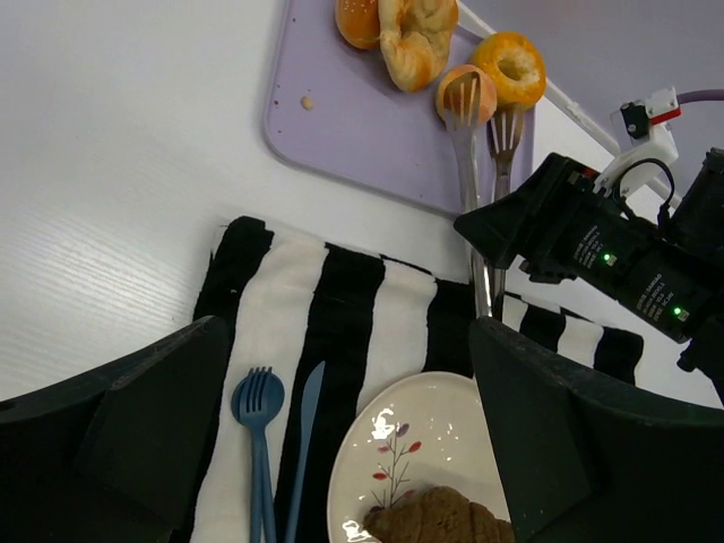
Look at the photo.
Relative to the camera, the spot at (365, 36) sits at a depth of 0.41 m.
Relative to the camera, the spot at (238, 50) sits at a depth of 0.38 m.
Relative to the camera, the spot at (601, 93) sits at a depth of 0.55 m.
